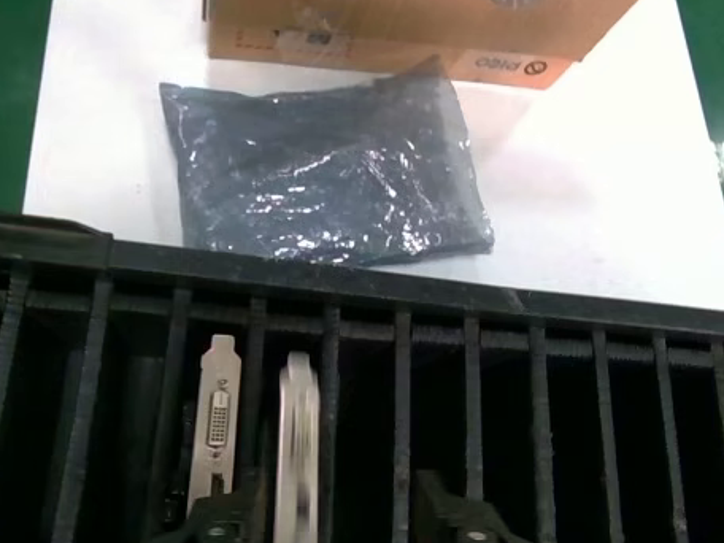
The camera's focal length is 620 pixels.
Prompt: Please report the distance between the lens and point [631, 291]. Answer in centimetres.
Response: That's 53.5 cm.

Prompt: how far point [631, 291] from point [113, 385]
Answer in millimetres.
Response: That's roughly 412 mm.

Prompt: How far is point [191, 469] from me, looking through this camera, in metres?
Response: I'd say 0.279 m.

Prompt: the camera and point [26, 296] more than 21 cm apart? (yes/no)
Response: Yes

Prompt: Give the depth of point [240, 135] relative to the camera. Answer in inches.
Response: 18.3 in.

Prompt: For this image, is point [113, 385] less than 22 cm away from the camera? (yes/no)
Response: No

